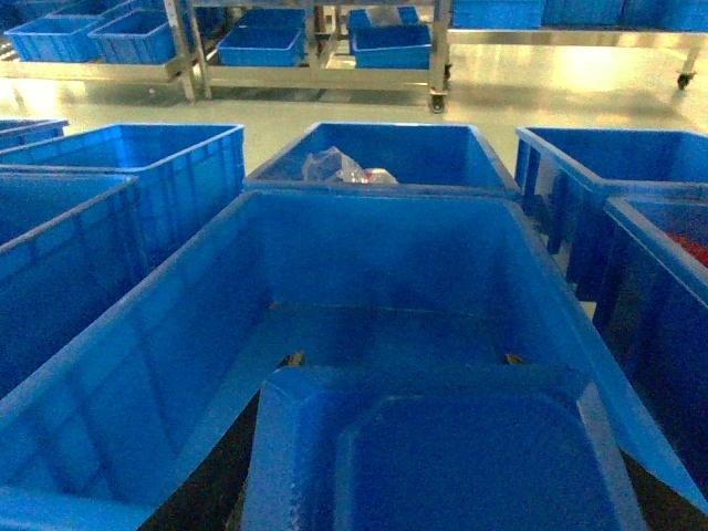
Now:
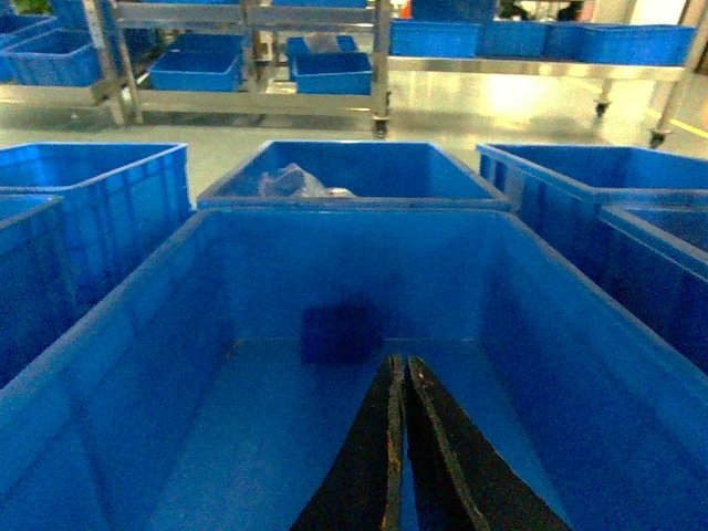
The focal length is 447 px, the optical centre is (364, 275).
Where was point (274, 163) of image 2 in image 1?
[320, 144]
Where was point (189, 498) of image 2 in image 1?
[224, 421]
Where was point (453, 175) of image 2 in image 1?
[482, 161]
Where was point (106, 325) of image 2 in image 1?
[164, 283]
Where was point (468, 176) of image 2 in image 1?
[491, 163]
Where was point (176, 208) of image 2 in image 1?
[232, 184]
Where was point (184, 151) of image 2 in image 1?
[241, 131]
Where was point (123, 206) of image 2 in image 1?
[186, 183]
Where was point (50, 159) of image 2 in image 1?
[129, 138]
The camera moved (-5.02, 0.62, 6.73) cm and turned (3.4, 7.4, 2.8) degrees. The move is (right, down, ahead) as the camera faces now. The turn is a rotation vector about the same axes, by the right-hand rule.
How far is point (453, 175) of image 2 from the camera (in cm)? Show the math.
Same point in image 1: (482, 161)
Lens distortion: small
Corrected for the turn = (482, 161) rotated by (-3.4, -7.4, -2.8) degrees = (416, 187)
Shift in x = 416 - 453 = -37 px
Pixels from centre = 416 - 364 = 52 px
Depth = (focal length · move right - pixels from centre · move ahead) / shift = (447 · (-5.02) - 52 · 6.73) / (-37) = (-2243.94 - 349.96) / (-37) = -2593.9 / (-37) = 70.1 cm
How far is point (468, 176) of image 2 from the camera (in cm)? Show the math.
Same point in image 1: (491, 163)
Lens distortion: small
Corrected for the turn = (491, 163) rotated by (-3.4, -7.4, -2.8) degrees = (425, 189)
Shift in x = 425 - 468 = -43 px
Pixels from centre = 425 - 364 = 61 px
Depth = (focal length · move right - pixels from centre · move ahead) / shift = (447 · (-5.02) - 61 · 6.73) / (-43) = (-2243.94 - 410.53) / (-43) = -2654.47 / (-43) = 61.7 cm
